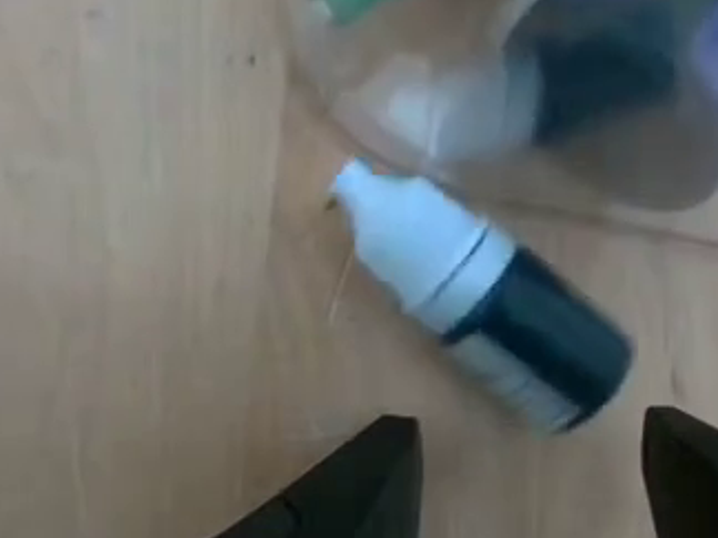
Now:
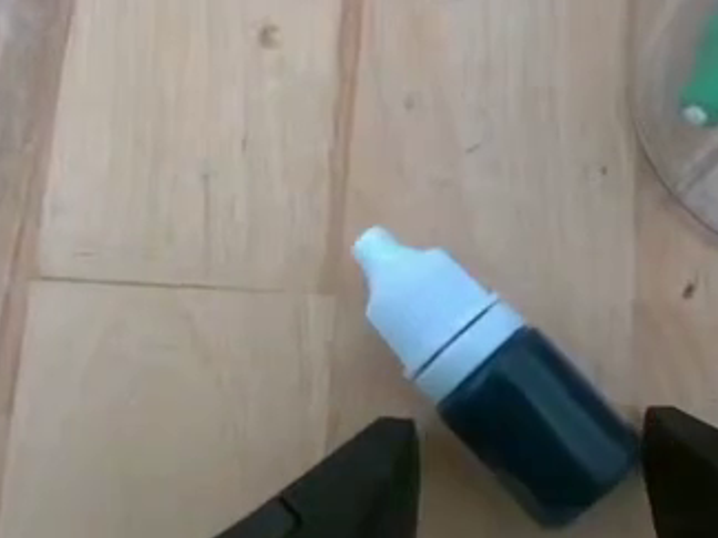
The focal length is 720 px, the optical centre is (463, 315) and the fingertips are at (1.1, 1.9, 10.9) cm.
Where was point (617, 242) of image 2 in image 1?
[260, 142]
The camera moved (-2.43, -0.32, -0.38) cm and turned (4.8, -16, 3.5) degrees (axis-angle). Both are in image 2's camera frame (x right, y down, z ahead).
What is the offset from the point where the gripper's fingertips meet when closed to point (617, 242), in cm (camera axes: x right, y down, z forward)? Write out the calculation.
Same point in image 1: (260, 142)
Lens distortion: small
Corrected for the turn = (260, 142) rotated by (-4.8, 16, -3.5) degrees = (460, 216)
Shift in x = 460 - 617 = -157 px
Pixels from centre = 460 - 463 = -3 px
Depth = (focal length · move right - pixels from centre · move ahead) / shift = (720 · (-2.43) - (-3) · (-0.38)) / (-157) = (-1749.6 - 1.14) / (-157) = -1750.74 / (-157) = 11.2 cm
Right of the camera = (x - centre x) · depth / focal length = (617 - 463) · 11.2 / 720 = 2.4 cm
Down from the camera = (y - centre y) · depth / focal length = (242 - 315) · 11.2 / 720 = -1.1 cm
Offset = (right, down, depth) - fingertips = (2.4, -1.1, 11.2) - (1.1, 1.9, 10.9) = (1.3, -3.0, 0.3) cm
Would the fingertips close on that exact spot? no
